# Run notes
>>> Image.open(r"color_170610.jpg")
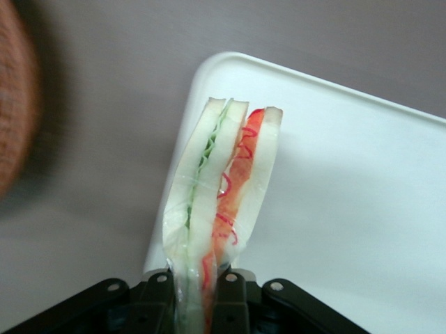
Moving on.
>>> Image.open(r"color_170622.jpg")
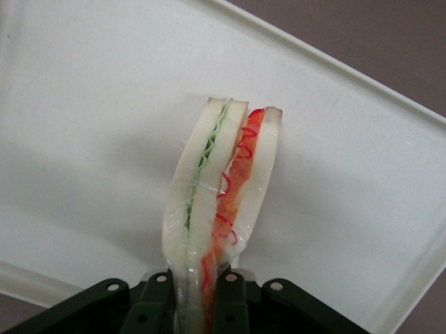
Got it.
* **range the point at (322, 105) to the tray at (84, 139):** 17 cm
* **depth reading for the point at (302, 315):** 9 cm
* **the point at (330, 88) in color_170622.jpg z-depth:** 19 cm
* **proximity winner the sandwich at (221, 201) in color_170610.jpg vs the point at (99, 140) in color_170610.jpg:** The sandwich at (221, 201) in color_170610.jpg
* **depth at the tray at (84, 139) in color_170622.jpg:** 20 cm
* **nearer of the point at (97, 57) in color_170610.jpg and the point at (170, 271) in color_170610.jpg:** The point at (170, 271) in color_170610.jpg
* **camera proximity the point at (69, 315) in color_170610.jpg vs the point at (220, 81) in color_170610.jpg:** The point at (69, 315) in color_170610.jpg
